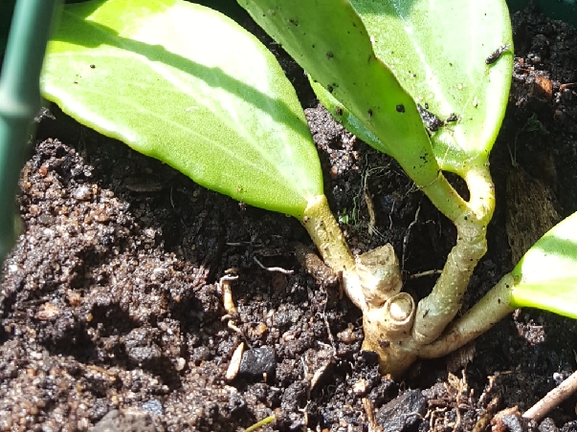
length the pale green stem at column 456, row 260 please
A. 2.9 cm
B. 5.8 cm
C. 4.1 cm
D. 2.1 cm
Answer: C. 4.1 cm
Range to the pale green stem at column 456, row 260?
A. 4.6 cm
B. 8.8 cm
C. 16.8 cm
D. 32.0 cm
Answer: D. 32.0 cm
